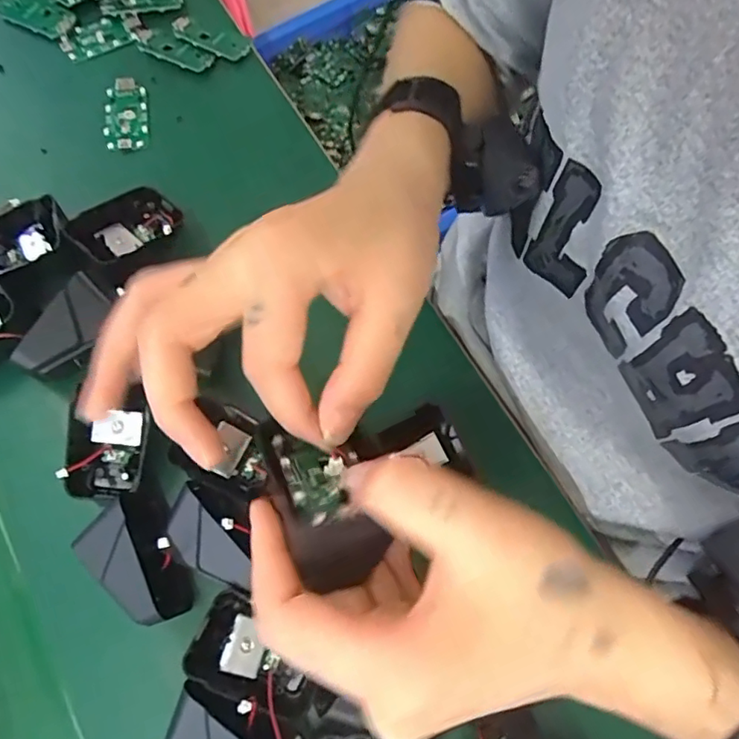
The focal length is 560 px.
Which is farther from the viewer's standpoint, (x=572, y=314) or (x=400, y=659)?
(x=572, y=314)

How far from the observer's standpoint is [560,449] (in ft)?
1.196

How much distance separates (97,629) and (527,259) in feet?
1.056

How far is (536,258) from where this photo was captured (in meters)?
0.310

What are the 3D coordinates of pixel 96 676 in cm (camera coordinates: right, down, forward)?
(-15.1, 17.0, 30.6)

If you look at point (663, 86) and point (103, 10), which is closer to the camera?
point (663, 86)

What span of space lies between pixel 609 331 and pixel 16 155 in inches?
16.45

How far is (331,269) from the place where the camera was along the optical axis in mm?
197

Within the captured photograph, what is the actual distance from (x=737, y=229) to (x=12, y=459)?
1.297ft

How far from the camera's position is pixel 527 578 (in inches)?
6.65

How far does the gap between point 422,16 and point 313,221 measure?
0.223 m

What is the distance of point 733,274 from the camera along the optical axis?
0.695 feet

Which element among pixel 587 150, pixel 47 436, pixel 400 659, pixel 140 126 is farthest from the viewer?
pixel 140 126

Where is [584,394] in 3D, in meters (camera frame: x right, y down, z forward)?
(0.132, 0.015, 0.347)

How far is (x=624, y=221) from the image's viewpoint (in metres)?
0.241

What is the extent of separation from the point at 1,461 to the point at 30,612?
94mm

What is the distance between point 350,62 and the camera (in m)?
0.818

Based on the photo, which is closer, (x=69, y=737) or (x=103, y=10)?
(x=69, y=737)

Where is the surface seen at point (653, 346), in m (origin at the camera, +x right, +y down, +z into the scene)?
(0.126, -0.011, 0.253)

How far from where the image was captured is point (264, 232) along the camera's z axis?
0.193 m

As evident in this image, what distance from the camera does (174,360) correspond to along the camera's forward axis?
0.623ft

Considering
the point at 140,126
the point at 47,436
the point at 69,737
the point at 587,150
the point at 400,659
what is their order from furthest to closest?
the point at 140,126 → the point at 47,436 → the point at 69,737 → the point at 587,150 → the point at 400,659

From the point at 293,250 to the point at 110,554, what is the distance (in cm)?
19.9
